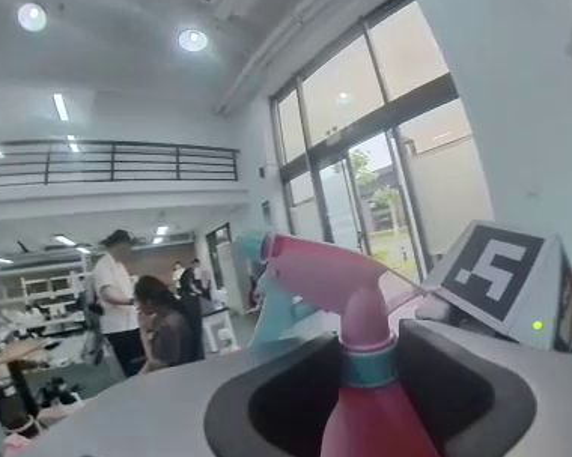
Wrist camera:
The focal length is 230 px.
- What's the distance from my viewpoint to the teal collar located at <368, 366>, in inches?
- 3.4 in
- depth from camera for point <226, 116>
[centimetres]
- 447.1 cm
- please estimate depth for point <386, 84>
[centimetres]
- 231.1 cm
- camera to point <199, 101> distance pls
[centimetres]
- 416.2 cm
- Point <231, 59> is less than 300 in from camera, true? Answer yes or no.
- yes
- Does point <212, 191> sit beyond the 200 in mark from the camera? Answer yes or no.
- no
